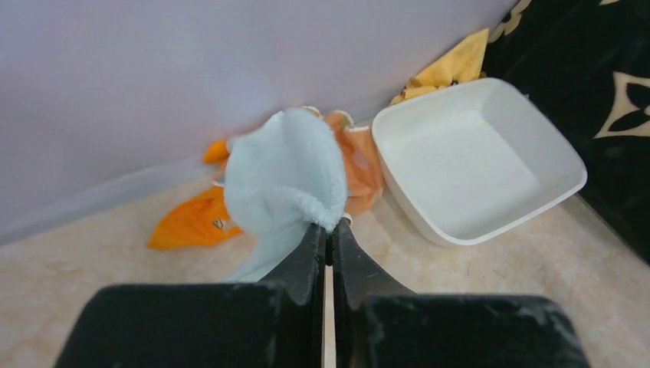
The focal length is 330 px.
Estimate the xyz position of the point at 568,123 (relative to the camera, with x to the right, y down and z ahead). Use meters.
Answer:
(0.431, -0.109, 0.594)

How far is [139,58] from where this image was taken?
1.198 ft

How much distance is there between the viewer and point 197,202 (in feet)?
1.623

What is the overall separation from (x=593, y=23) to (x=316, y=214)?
2.062ft

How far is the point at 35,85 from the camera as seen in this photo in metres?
0.333

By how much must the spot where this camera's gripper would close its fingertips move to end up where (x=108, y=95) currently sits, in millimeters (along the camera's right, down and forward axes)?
(-260, -123, 235)

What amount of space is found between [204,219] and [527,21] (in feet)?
2.168

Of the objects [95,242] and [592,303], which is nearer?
[95,242]

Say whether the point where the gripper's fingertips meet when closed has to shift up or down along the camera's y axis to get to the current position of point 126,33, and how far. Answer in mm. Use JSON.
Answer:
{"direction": "up", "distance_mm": 173}

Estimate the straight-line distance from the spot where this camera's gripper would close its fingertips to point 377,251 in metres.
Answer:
0.405

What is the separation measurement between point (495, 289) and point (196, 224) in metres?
0.482

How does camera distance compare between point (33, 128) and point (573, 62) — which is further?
point (573, 62)

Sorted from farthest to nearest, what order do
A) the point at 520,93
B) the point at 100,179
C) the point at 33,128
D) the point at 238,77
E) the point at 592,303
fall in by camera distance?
the point at 520,93
the point at 592,303
the point at 100,179
the point at 238,77
the point at 33,128

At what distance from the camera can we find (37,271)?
0.450m

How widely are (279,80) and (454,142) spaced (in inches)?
14.67

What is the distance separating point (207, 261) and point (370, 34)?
433mm

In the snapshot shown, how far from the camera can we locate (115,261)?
47.1 cm

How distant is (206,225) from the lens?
19.19 inches

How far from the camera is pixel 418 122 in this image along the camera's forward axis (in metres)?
0.663

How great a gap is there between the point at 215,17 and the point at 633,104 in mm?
616

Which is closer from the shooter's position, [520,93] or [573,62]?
[573,62]

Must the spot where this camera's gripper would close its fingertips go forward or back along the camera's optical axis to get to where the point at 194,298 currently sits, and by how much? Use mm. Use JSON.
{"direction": "back", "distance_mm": 117}

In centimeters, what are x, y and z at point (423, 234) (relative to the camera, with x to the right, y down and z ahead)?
(15.3, 8.3, 54.5)

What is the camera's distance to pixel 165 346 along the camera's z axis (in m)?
0.030

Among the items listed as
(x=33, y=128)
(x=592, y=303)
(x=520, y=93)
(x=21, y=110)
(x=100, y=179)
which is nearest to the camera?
(x=21, y=110)

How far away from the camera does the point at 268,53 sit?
1.497 feet

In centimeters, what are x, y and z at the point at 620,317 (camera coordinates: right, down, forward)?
(48.5, 22.2, 54.7)
